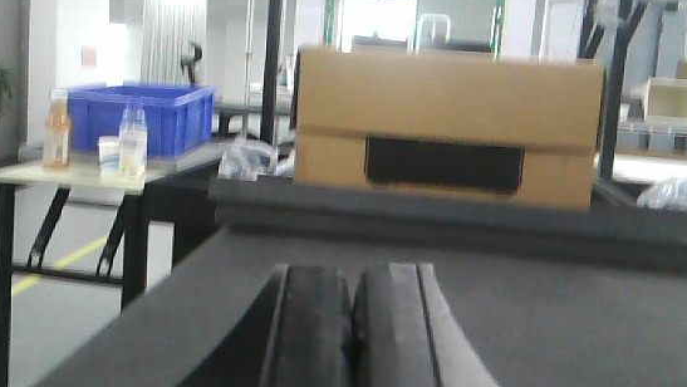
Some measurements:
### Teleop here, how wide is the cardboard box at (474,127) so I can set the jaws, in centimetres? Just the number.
21.5

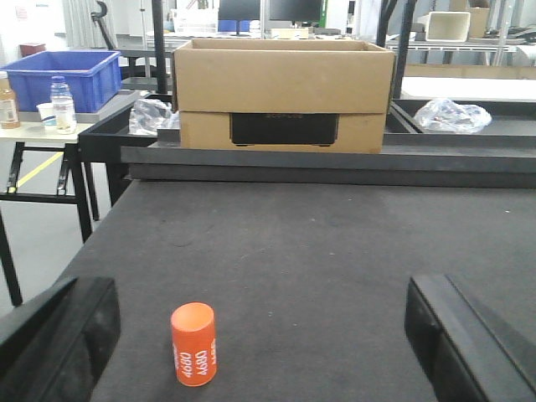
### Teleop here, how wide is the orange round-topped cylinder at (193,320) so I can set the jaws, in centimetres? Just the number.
4.4

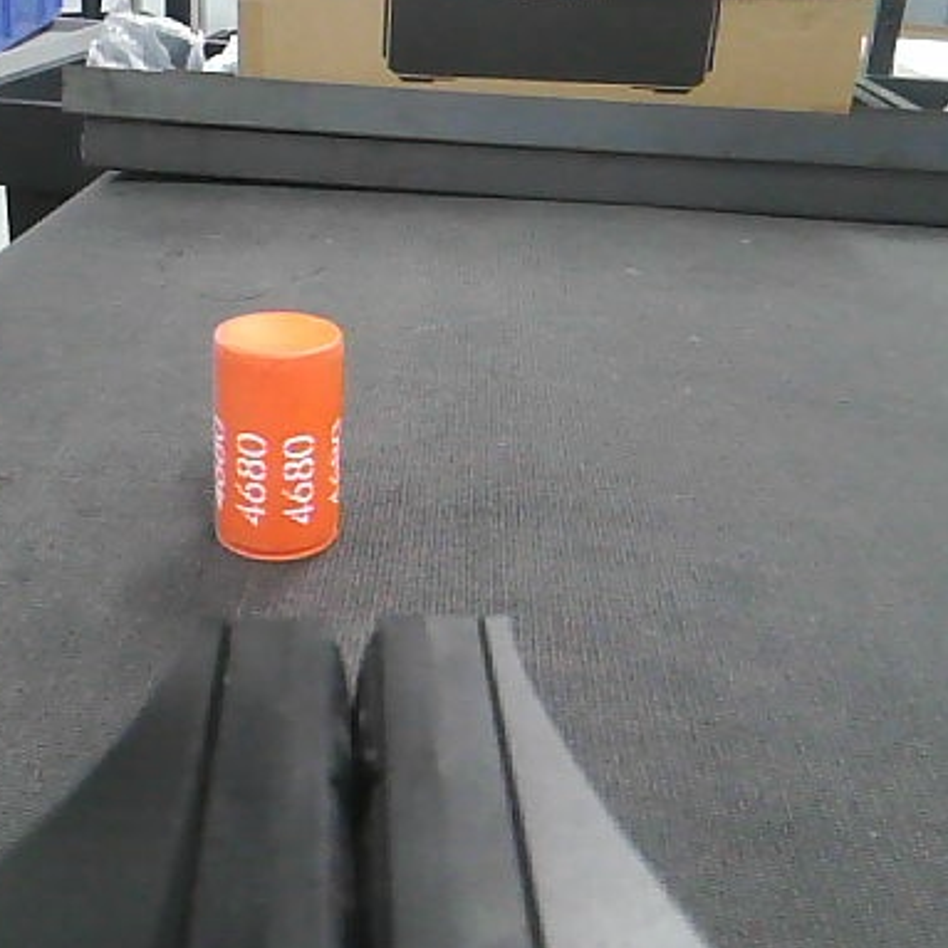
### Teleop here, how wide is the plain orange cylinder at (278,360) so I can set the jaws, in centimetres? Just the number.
4.4

